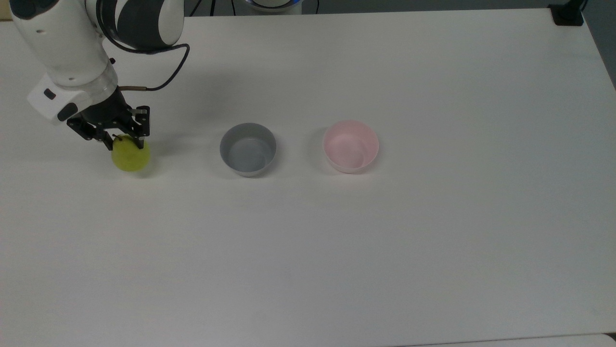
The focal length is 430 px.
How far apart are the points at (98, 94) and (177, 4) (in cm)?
18.4
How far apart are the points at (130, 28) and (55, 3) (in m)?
0.09
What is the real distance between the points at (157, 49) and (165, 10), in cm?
5.9
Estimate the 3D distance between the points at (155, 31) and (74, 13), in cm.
9.7
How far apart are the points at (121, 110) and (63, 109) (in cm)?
10.7
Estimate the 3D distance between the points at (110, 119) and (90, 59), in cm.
13.3
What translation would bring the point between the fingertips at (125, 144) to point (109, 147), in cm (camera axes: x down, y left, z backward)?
0.6, 2.4, 1.5
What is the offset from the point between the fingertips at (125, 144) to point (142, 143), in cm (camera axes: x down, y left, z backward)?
-0.2, -3.6, 0.9
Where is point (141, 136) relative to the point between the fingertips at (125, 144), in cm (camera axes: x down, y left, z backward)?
-1.4, -3.8, 1.8
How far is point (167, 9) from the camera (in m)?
0.59
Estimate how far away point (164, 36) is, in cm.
60.0
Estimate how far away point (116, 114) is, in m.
0.71
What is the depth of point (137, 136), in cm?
79.6
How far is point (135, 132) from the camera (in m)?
0.79
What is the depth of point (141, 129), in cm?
78.0
